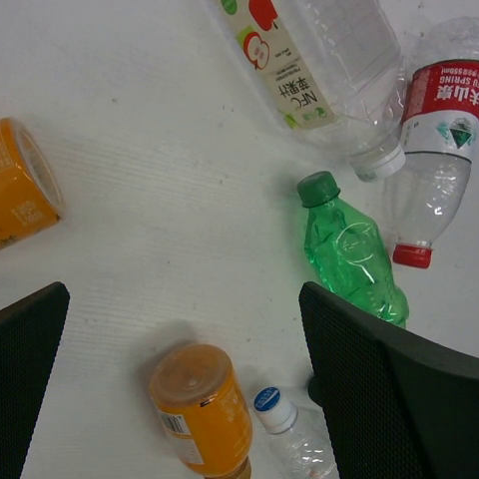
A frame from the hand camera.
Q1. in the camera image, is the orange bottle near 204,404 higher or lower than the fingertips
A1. Lower.

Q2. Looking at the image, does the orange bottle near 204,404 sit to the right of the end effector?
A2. Yes.

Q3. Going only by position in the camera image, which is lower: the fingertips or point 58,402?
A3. Point 58,402.

